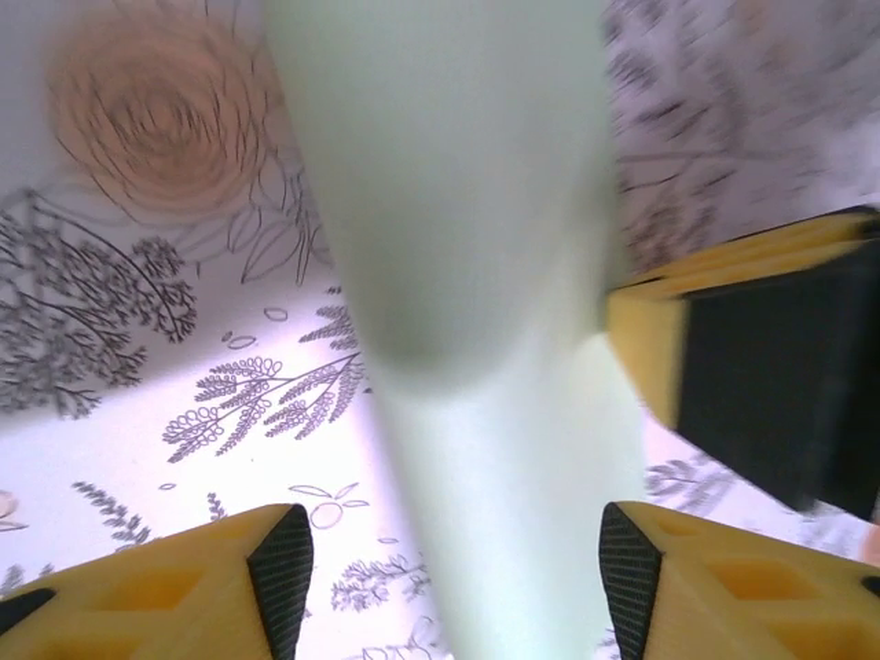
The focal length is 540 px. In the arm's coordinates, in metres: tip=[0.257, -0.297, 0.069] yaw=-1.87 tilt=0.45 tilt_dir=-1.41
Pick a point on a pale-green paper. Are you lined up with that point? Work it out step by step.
Pale-green paper: pixel (450, 117)
Where the gripper would land: (370, 412)
Error right in the picture ≈ 0.023 m
Error up in the picture ≈ 0.074 m
Picture right, in the arm's axes = (cos(yaw), sin(yaw)) = (cos(-1.87), sin(-1.87)) = (-0.295, -0.956)
Picture up, in the arm's axes = (-sin(yaw), cos(yaw)) = (0.956, -0.295)
Move = error right × picture right + error up × picture up = 0.023 × (-0.295, -0.956) + 0.074 × (0.956, -0.295) = (0.064, -0.044) m
New position = tip + move = (0.257, -0.297) + (0.064, -0.044) = (0.321, -0.341) m
Distance to move = √(0.064² + (-0.044)²) = 0.078 m
Lined up (within 0.02 m)? 0.078 ≥ 0.02, so no
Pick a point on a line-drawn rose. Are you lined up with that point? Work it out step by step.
Line-drawn rose: pixel (160, 102)
Where the gripper would land: (370, 412)
Error right in the picture ≈ -0.040 m
Error up in the picture ≈ 0.076 m
Picture right, in the arm's axes = (cos(yaw), sin(yaw)) = (cos(-1.87), sin(-1.87)) = (-0.295, -0.956)
Picture up, in the arm's axes = (-sin(yaw), cos(yaw)) = (0.956, -0.295)
Move = error right × picture right + error up × picture up = -0.040 × (-0.295, -0.956) + 0.076 × (0.956, -0.295) = (0.084, 0.016) m
New position = tip + move = (0.257, -0.297) + (0.084, 0.016) = (0.341, -0.281) m
Distance to move = √(0.084² + 0.016²) = 0.086 m
Lined up (within 0.02 m)? 0.086 ≥ 0.02, so no
